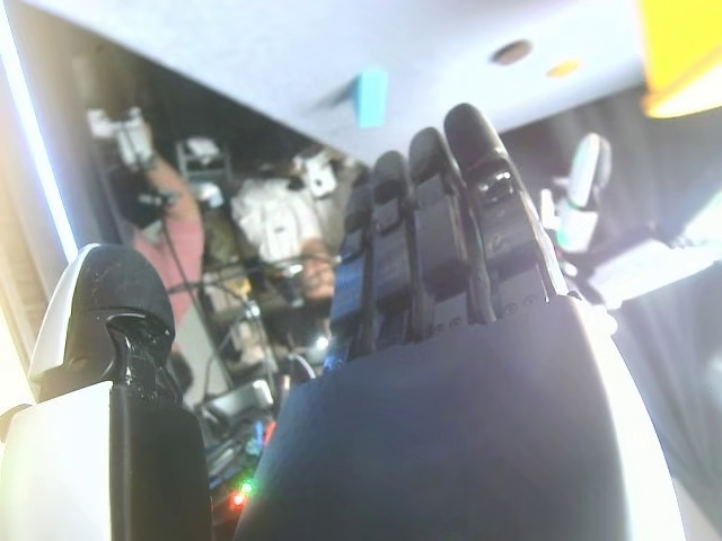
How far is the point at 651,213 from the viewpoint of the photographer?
82.3cm

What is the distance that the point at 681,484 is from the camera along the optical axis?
32.57 inches

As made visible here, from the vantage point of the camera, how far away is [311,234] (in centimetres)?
157.1

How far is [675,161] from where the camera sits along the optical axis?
2.601ft

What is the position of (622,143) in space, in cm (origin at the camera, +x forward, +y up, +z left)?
(82.2, 32.1, -52.5)

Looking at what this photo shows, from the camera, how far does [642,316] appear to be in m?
0.841

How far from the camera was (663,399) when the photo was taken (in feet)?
2.731

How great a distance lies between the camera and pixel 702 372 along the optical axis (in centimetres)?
80.5

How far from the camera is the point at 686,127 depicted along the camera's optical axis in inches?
30.49

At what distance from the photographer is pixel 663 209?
81.4 centimetres

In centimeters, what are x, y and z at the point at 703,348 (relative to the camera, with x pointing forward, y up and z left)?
(80.4, -13.4, -69.5)

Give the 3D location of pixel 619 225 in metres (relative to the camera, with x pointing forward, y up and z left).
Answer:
(0.844, 0.141, -0.532)
